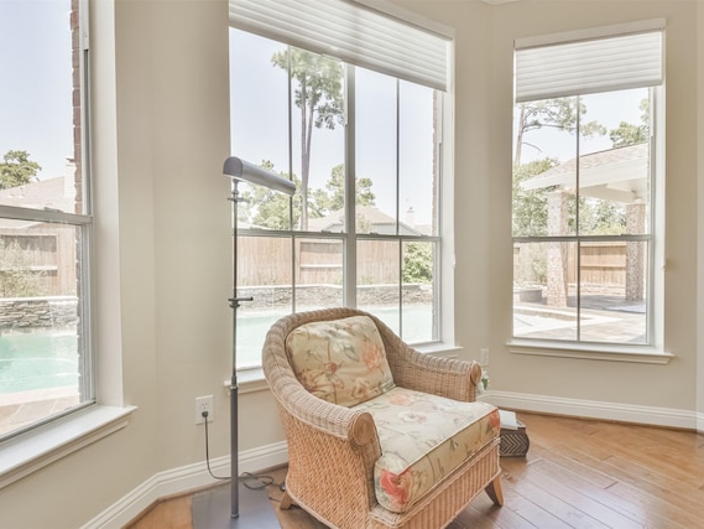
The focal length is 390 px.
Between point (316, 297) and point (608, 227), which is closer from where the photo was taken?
point (316, 297)

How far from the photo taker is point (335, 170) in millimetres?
2371

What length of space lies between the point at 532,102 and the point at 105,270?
2.95m

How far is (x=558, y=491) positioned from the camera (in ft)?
6.23

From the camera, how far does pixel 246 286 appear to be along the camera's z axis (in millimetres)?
2092

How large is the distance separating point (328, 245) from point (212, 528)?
1.49 m

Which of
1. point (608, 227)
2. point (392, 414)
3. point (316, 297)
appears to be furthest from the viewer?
point (608, 227)

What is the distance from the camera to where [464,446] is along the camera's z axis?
4.97ft

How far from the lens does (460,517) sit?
1.71m

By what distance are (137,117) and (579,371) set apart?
10.2ft

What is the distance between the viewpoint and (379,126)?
253cm

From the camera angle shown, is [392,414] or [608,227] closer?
[392,414]

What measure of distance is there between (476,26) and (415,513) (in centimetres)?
304

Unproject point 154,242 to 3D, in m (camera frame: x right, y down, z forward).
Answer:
(-0.90, -0.10, 1.74)

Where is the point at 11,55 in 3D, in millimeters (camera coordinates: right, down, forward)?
(-1177, -723, 1312)

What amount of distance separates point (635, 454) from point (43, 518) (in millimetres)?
2845

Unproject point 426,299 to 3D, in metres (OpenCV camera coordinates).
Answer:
(0.53, 0.25, 2.78)

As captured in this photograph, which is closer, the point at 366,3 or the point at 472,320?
the point at 366,3

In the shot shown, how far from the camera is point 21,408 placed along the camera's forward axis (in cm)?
134

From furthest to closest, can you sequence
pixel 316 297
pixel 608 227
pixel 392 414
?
1. pixel 608 227
2. pixel 316 297
3. pixel 392 414

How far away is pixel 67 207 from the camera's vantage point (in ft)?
5.06

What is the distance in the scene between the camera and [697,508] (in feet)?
5.79

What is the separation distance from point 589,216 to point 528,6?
1559mm
